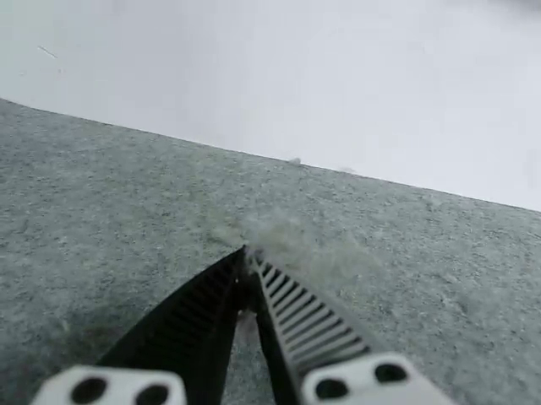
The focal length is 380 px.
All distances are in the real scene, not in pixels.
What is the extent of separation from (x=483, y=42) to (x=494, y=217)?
0.178 metres

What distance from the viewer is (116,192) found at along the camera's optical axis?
348 mm

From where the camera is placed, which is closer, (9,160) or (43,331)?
(43,331)

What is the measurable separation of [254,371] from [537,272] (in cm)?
27.2

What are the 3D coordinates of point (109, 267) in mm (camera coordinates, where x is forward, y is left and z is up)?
(269, 113, -45)

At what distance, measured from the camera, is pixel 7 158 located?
0.372 meters

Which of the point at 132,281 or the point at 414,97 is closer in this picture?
the point at 132,281

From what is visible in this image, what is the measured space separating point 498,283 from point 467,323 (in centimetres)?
6.7

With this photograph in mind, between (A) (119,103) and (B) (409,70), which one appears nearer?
(B) (409,70)

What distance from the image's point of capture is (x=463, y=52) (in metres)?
0.361

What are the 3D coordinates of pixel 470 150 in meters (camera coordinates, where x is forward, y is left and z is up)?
(0.411, -0.216, 0.057)

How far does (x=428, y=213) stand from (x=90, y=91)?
1.332ft

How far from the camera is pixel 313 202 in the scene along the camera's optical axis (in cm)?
37.9

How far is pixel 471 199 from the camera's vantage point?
0.434 meters

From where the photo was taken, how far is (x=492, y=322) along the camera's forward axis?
0.276 metres

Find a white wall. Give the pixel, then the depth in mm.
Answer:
(338, 76), 392 mm

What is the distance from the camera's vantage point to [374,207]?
0.388 meters

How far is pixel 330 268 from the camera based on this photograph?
30.0cm
